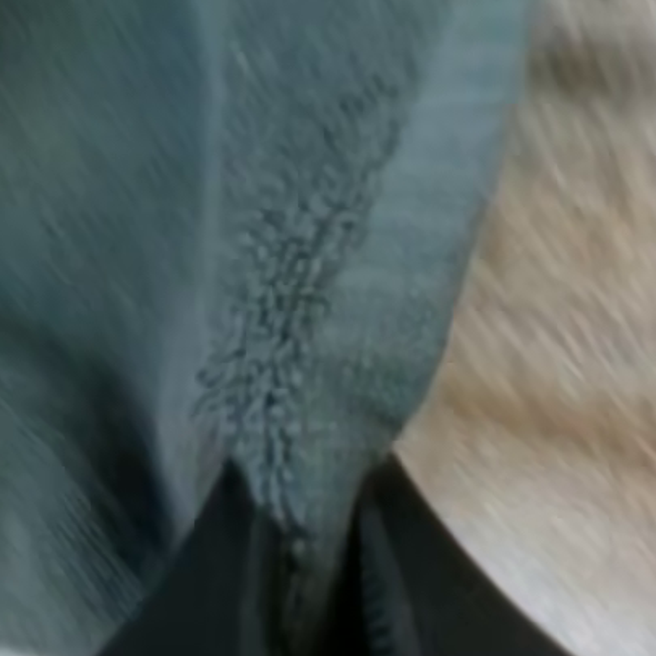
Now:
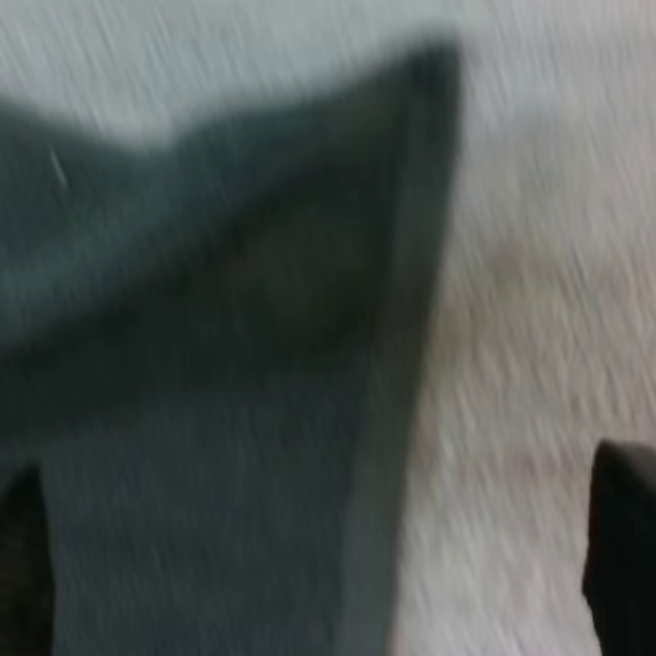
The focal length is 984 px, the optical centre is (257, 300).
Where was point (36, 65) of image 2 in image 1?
out of view
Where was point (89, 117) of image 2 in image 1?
out of view
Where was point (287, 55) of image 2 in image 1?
out of view
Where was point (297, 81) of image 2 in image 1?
out of view
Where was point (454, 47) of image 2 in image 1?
out of view
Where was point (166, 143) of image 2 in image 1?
out of view
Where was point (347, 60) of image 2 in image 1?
out of view
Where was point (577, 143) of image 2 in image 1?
out of view
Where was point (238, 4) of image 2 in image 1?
out of view
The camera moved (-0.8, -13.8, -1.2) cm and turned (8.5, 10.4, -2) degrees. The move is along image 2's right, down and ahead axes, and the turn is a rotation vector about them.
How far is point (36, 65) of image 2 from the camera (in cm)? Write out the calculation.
In image 1: out of view, so can't triangulate
Depth ≈ 30.1 cm
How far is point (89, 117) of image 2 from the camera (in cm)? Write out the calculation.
In image 1: out of view, so can't triangulate
Depth ≈ 29.4 cm
